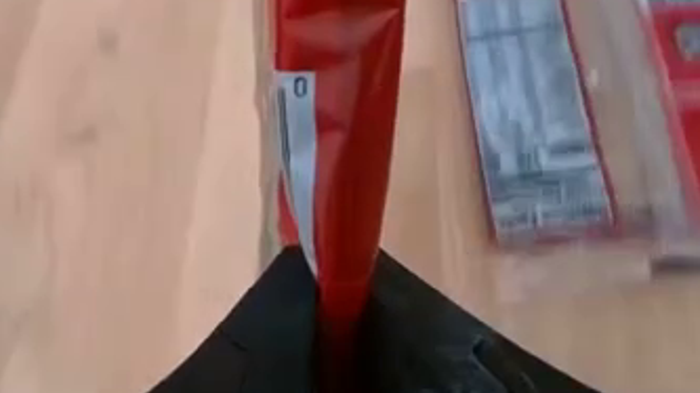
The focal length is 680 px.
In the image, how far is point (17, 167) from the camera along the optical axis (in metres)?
0.273

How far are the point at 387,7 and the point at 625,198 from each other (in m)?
0.191

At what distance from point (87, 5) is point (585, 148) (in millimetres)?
226

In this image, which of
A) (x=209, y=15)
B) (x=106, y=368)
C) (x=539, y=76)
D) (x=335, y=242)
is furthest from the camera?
(x=209, y=15)

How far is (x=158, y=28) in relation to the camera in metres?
0.298

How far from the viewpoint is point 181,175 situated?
0.267 m

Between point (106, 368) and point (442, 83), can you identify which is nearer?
point (106, 368)

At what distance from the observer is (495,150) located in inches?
10.01

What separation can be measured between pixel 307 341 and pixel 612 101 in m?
0.210

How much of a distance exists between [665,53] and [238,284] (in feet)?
0.578

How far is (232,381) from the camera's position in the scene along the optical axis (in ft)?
0.210

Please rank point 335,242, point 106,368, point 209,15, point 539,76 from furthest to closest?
1. point 209,15
2. point 539,76
3. point 106,368
4. point 335,242

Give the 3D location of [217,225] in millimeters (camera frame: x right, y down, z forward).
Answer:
(-51, 11, 257)

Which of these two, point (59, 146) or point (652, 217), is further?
point (59, 146)

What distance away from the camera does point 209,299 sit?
24.5cm

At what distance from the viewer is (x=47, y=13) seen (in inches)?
12.07

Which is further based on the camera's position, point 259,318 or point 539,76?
point 539,76

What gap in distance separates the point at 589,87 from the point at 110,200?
0.187m

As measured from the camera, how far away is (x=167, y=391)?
62mm

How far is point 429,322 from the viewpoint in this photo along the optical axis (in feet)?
0.259

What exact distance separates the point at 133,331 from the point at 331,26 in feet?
0.649

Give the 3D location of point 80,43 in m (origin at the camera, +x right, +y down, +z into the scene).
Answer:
(-0.124, -0.070, 0.298)

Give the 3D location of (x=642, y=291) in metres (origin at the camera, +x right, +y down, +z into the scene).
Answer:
(0.096, 0.031, 0.239)
